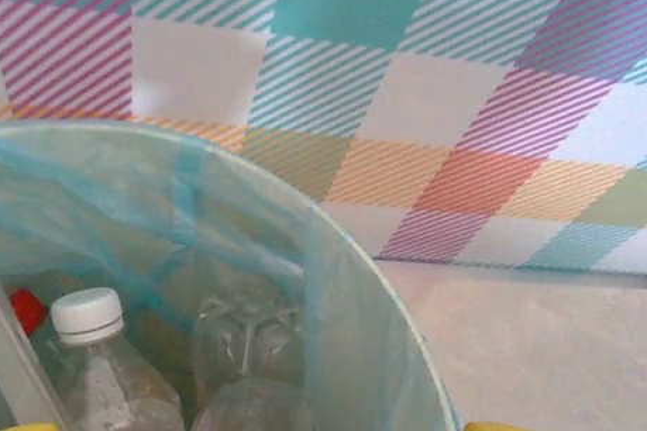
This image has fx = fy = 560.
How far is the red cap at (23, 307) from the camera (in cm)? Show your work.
True span ≈ 2.2 cm
Endpoints: (11, 295), (41, 325)
Apparent span = √((41 − 11)² + (325 − 295)²) = 42 px
Depth = focal length × true span ÷ apparent span = 560 × 2.2 ÷ 42 = 29.3 cm
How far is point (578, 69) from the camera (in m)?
0.392
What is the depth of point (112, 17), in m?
0.344
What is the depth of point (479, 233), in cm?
57.6
